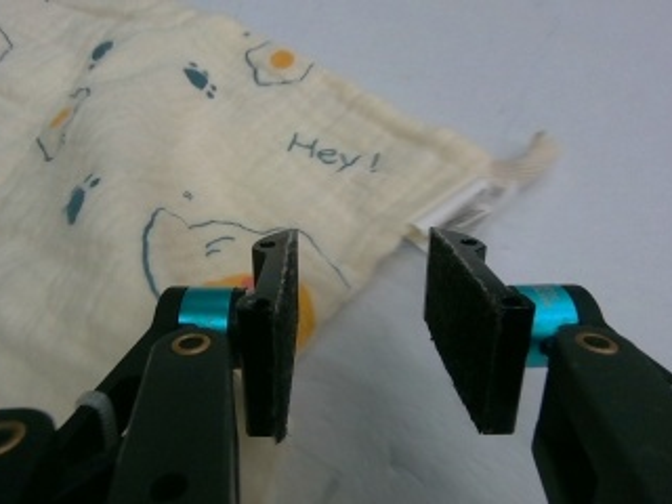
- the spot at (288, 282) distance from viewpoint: 88 mm
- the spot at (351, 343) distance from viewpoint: 130 mm
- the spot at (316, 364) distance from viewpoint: 126 mm
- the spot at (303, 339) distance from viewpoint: 130 mm
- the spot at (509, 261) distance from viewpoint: 146 mm
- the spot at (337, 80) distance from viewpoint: 190 mm
